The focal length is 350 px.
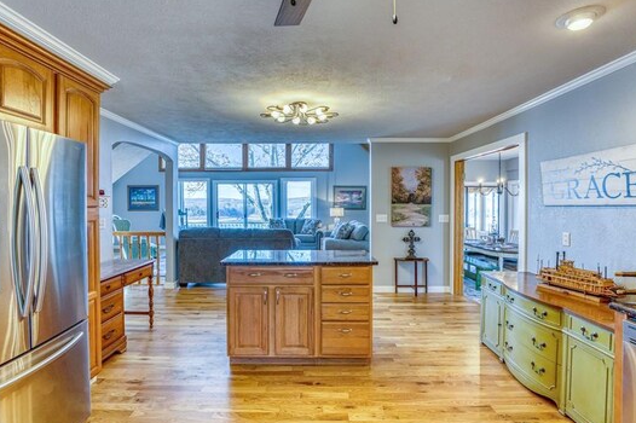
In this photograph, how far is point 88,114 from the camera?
8.42 feet

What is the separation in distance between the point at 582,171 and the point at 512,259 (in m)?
3.49

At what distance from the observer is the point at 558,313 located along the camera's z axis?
2.39 meters

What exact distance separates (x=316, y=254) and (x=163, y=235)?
11.9 feet

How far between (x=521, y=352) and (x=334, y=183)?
27.3 feet

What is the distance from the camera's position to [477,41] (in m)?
2.24

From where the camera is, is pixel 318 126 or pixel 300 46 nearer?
pixel 300 46

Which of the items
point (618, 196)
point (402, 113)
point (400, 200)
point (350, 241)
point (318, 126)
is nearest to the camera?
point (618, 196)

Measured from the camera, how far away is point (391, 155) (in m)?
5.60

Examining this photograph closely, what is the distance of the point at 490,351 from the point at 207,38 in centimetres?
352

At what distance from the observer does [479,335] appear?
3.70 meters

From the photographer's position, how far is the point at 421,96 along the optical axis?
336 cm

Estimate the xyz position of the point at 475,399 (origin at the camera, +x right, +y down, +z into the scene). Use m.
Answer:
(1.13, 1.35, 2.55)

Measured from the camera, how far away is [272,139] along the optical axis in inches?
218

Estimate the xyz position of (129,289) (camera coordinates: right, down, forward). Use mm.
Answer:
(-3067, 1270, 5563)

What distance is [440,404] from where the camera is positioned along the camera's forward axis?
2483 mm

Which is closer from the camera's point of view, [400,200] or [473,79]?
[473,79]

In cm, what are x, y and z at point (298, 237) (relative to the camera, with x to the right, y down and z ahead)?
(-55, 70, 940)

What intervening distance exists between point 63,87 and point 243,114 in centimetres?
191

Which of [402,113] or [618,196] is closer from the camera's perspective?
[618,196]

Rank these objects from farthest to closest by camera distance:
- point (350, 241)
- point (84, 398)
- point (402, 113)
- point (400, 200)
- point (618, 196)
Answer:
point (350, 241) → point (400, 200) → point (402, 113) → point (618, 196) → point (84, 398)

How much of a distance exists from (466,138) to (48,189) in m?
4.91

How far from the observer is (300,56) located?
95.5 inches
